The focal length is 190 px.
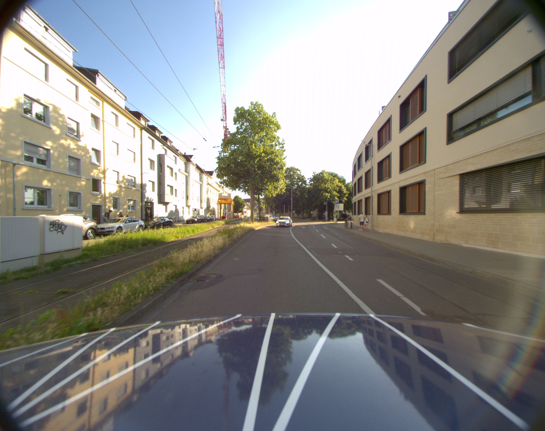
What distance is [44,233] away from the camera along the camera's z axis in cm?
555

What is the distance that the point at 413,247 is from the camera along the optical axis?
12.1 meters

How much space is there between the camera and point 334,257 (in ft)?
30.1

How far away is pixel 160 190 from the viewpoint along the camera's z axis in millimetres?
30487

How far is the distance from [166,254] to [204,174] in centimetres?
5048

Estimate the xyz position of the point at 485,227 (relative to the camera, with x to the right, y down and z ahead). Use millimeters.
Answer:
(8596, 400, 7777)

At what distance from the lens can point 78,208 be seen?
16.6m

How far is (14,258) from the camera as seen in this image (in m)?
4.88

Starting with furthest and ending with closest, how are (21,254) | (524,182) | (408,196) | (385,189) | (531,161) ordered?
(385,189)
(408,196)
(524,182)
(531,161)
(21,254)

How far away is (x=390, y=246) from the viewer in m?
12.5

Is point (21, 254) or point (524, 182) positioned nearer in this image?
point (21, 254)

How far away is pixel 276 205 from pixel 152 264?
6334 cm

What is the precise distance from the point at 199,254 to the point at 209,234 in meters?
11.1

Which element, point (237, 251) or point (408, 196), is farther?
point (408, 196)

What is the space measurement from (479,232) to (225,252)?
10737 mm

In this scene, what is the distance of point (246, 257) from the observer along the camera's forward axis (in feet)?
25.6

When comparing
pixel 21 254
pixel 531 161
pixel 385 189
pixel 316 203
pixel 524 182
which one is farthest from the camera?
pixel 316 203

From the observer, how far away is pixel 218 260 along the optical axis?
23.4 ft

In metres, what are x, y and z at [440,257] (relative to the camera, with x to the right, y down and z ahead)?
(7.72, 1.84, 8.86)

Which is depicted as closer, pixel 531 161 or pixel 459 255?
pixel 531 161

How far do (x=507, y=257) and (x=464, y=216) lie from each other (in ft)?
7.27

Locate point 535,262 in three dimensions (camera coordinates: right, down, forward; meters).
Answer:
(8.62, 1.47, 6.29)

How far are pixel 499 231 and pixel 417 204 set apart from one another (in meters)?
4.91
